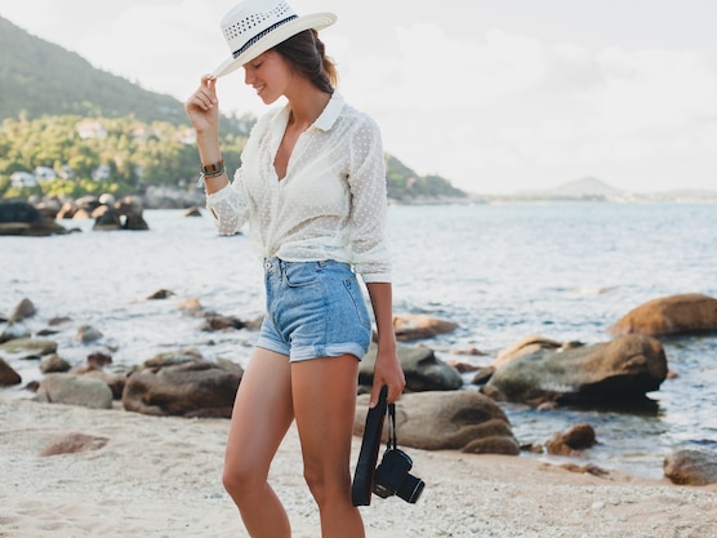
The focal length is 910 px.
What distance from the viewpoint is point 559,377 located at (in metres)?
11.4

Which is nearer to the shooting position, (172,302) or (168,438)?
(168,438)

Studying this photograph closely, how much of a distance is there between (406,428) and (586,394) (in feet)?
9.90

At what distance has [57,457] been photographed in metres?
7.37

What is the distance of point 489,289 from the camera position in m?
26.2

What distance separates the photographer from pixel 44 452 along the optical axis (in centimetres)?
751

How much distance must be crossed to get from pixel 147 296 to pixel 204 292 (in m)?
2.33

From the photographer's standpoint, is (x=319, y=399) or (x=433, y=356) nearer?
(x=319, y=399)

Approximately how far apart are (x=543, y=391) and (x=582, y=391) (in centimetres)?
47

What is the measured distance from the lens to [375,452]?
3.09m

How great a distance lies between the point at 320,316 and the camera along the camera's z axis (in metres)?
2.99

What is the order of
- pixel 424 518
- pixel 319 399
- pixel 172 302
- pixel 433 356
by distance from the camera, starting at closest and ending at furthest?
pixel 319 399
pixel 424 518
pixel 433 356
pixel 172 302

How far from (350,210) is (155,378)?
303 inches

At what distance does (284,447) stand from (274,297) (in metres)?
5.59

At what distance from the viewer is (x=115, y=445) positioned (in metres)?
7.72

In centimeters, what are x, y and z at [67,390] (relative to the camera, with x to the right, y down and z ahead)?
(-339, 141, 1051)

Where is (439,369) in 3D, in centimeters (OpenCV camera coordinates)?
(107, 133, 1202)

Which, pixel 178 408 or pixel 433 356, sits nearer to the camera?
pixel 178 408

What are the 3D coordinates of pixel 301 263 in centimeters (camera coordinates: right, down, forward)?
(-19, -2, 306)

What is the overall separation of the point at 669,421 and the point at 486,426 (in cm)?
263

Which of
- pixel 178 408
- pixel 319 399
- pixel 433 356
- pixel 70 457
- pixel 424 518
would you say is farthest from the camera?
pixel 433 356

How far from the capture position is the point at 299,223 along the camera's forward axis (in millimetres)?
3100

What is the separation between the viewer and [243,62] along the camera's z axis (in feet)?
10.2
